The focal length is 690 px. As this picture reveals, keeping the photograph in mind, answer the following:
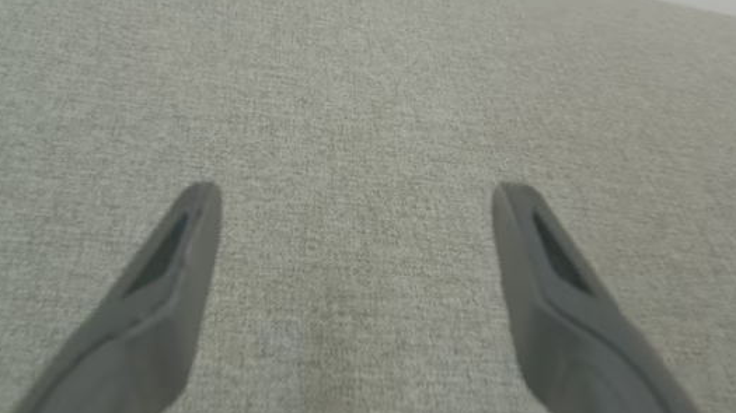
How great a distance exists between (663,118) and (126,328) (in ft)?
0.809

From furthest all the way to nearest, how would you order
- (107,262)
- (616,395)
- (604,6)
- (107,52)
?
(604,6) > (107,52) > (107,262) > (616,395)

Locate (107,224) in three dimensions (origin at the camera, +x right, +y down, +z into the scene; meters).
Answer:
(-0.064, 0.005, 0.166)

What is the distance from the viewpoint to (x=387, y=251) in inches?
7.21

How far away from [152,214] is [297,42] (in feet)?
0.320

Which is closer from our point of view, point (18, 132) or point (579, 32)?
point (18, 132)

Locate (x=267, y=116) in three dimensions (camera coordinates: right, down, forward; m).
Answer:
(-0.031, -0.027, 0.207)

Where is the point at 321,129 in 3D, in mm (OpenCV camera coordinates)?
(-15, -24, 209)

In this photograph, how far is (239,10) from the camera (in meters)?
0.247

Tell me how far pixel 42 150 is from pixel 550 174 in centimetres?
15.2

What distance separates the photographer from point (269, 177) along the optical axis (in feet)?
0.621

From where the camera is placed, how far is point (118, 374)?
7.4 centimetres

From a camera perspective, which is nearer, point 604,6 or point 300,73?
point 300,73

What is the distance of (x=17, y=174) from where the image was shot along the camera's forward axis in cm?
16.9

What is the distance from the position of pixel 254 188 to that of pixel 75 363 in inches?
4.50

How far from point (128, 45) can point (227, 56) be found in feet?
0.105

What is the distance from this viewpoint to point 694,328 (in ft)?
0.644

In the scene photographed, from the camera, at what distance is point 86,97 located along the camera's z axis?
0.634 feet

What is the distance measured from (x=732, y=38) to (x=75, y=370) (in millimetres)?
401

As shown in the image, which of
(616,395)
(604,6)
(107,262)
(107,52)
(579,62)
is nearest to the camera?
(616,395)

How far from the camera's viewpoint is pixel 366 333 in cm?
16.5

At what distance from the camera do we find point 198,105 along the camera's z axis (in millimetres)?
202

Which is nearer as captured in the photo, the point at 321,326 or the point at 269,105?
the point at 321,326
